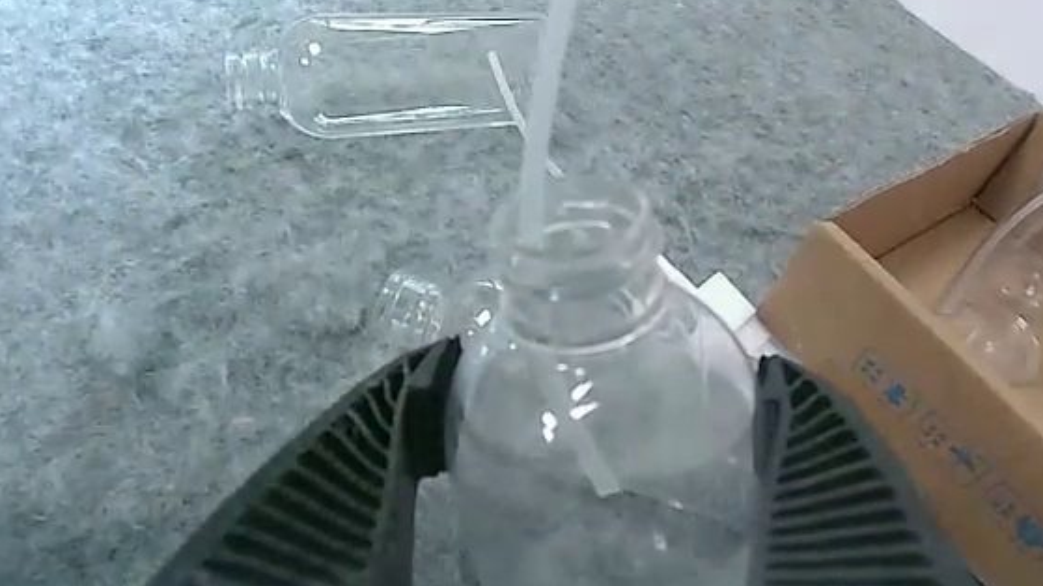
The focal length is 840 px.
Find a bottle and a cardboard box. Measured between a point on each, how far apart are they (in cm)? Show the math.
Bottle: at (344, 77), depth ≈ 31.7 cm
Cardboard box: at (1027, 471), depth ≈ 20.5 cm
Offset in the image plane ≈ 22.5 cm
Depth offset = 31.7 − 20.5 = 11.2 cm
Total distance = √(offset in the image plane² + depth offset²) = √(22.5² + 11.2²) = 25.1 cm
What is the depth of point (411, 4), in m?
0.363
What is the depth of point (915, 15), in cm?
47.8
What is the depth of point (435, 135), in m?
0.307
